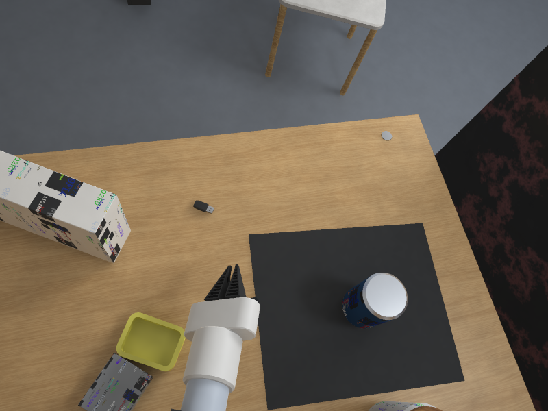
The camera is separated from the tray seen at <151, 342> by 69.2 cm.
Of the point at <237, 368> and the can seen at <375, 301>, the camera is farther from the can seen at <375, 301>.
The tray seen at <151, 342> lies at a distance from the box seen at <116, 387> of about 8.1 cm.
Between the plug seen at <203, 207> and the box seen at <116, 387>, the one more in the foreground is the box.
